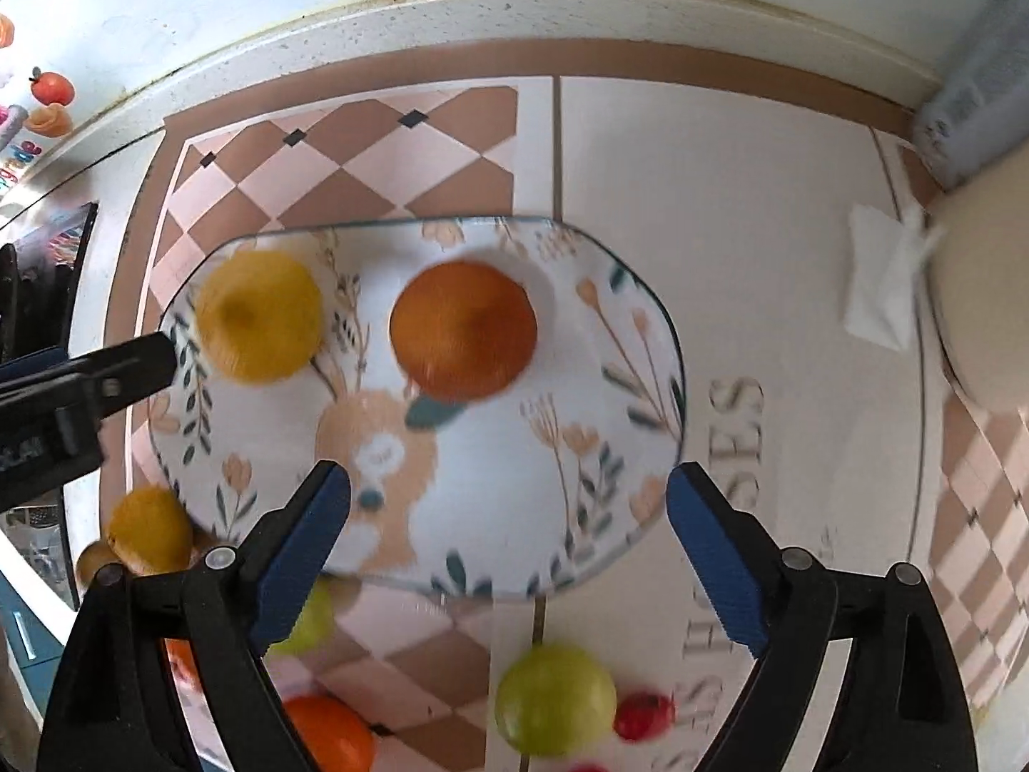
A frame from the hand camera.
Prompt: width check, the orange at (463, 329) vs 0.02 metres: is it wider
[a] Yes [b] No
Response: [a] Yes

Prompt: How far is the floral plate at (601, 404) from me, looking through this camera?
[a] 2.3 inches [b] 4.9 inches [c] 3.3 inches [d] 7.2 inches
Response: [d] 7.2 inches

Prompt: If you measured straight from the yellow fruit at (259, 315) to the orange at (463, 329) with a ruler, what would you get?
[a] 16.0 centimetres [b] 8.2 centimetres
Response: [b] 8.2 centimetres

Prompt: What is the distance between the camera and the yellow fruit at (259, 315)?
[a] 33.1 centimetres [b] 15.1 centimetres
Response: [b] 15.1 centimetres

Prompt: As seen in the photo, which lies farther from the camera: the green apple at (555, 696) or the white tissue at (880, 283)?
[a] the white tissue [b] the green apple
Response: [a] the white tissue

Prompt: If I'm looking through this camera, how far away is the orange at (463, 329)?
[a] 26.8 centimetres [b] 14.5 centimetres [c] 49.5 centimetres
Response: [b] 14.5 centimetres

